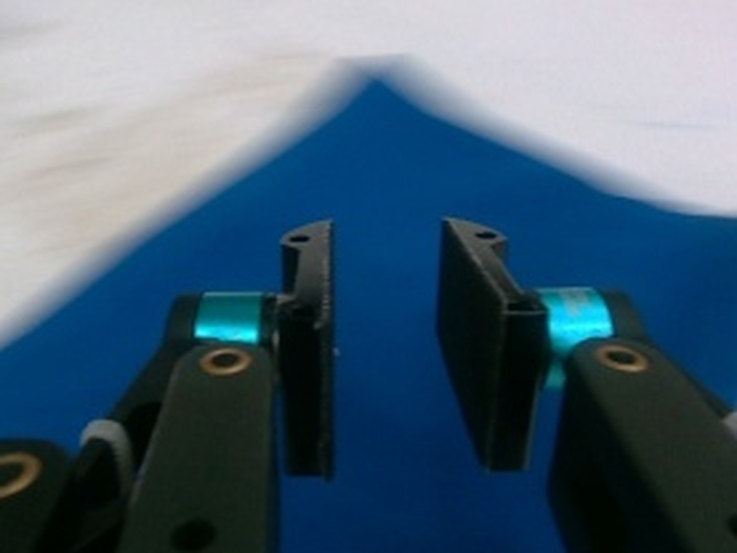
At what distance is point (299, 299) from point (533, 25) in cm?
21.0

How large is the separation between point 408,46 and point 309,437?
0.646 feet

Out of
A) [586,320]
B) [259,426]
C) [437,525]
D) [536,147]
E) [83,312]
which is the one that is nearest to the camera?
[259,426]

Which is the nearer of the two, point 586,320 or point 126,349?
point 586,320

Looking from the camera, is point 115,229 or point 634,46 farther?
point 634,46

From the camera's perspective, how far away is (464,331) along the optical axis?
4.10 inches

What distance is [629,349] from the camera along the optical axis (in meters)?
0.077

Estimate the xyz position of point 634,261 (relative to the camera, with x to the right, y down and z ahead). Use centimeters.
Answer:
(7.7, -0.4, 17.3)

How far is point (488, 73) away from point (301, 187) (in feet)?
0.303

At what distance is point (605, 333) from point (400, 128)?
0.466 ft

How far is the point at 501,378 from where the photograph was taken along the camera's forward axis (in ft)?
0.289

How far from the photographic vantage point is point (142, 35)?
0.254 meters

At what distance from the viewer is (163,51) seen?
246mm

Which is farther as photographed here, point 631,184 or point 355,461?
point 631,184

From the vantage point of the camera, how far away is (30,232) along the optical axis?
0.188m

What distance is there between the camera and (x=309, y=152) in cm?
20.6

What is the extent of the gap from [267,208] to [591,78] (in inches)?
5.38

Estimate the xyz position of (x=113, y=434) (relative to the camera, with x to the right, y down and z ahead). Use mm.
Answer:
(-31, 19, 67)

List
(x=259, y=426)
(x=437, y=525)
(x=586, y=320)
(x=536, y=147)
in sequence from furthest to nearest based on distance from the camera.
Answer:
1. (x=536, y=147)
2. (x=437, y=525)
3. (x=586, y=320)
4. (x=259, y=426)

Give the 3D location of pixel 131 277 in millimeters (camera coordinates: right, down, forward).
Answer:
(-74, 0, 176)

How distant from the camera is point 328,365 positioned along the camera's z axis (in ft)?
0.290

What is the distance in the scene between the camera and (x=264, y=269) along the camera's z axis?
17.7cm
